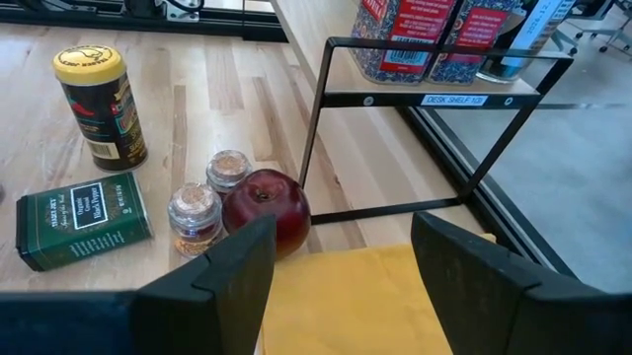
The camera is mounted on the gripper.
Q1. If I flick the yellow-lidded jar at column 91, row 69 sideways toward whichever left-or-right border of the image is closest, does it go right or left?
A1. left

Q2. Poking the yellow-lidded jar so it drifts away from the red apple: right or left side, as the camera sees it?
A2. right

